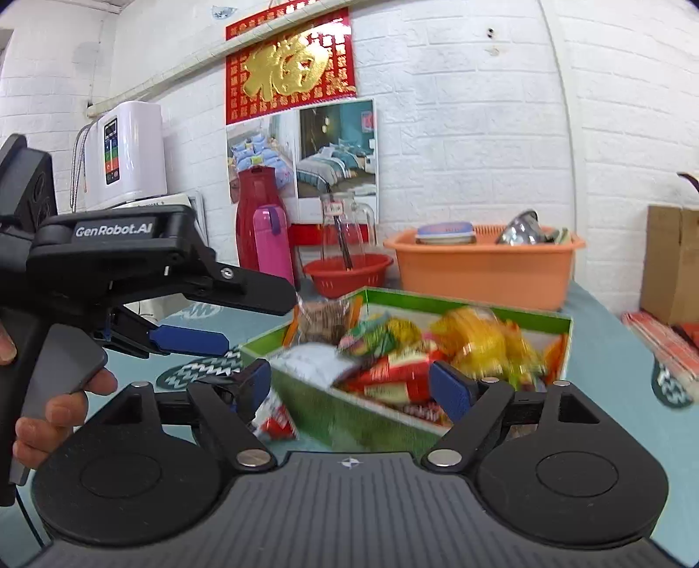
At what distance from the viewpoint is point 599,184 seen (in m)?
0.53

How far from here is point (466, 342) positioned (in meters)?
0.22

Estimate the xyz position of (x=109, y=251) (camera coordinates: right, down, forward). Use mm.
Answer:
(-77, -11, 82)

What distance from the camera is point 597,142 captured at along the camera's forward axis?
0.51m

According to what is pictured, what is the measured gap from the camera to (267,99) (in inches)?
26.84

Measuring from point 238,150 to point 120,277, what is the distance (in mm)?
748

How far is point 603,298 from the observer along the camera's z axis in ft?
1.95

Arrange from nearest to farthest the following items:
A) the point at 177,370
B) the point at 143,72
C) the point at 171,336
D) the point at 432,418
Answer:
the point at 171,336 → the point at 432,418 → the point at 177,370 → the point at 143,72

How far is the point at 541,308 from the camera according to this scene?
0.43 m

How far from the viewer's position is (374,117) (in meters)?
0.62

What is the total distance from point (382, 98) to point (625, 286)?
71.0 cm

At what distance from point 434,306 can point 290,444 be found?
0.22 meters

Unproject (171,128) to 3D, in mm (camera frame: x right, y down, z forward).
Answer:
(-549, -471, 789)

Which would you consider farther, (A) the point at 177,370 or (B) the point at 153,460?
(A) the point at 177,370

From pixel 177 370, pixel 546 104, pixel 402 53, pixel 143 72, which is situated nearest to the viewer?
pixel 177 370

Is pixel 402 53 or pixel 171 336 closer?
pixel 171 336

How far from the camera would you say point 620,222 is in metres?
0.54

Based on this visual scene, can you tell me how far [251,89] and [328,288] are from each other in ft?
1.79

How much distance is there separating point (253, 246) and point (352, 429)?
1.723ft

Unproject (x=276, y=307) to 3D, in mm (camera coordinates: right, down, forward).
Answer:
(-35, 10, 146)

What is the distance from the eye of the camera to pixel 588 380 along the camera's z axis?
269mm

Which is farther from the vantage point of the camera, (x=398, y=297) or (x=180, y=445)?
(x=398, y=297)

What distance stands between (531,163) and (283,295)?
0.64 meters
